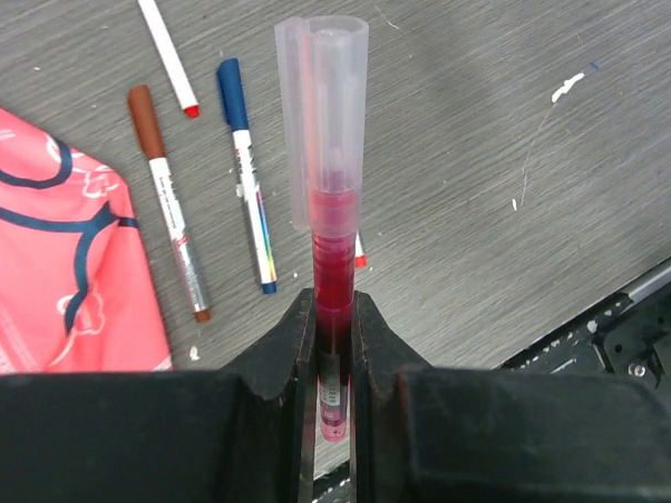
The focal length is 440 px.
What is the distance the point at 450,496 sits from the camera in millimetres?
31

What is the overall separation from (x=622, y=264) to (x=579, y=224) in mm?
49

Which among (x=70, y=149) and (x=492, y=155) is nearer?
(x=70, y=149)

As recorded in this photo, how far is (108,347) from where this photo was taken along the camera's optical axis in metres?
0.238

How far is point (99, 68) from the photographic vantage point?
0.251 m

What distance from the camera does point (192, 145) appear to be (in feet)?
0.861

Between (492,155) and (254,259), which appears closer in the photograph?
(254,259)

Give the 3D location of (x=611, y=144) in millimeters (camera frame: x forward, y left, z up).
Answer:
(313, -200, 78)

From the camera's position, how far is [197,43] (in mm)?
259

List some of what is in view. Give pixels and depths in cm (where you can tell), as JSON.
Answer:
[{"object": "pink patterned cloth", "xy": [47, 260], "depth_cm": 21.8}, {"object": "clear plastic cap", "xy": [323, 138]}, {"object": "grey wood-grain table", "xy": [482, 116], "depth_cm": 29.4}, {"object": "blue-capped white pen", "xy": [245, 177], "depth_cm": 26.1}, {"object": "brown-capped white pen", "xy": [169, 210], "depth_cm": 25.4}]

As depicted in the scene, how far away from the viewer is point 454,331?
0.988 ft

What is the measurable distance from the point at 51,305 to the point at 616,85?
1.269 ft

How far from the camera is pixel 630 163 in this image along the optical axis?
0.317m

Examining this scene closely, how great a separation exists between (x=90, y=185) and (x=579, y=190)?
1.037ft

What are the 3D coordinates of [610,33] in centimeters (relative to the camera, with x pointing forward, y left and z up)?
(30.7, -19.6, 15.5)

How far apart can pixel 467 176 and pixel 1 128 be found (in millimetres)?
274

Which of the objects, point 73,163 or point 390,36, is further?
point 390,36

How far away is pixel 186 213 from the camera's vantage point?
26.5 cm
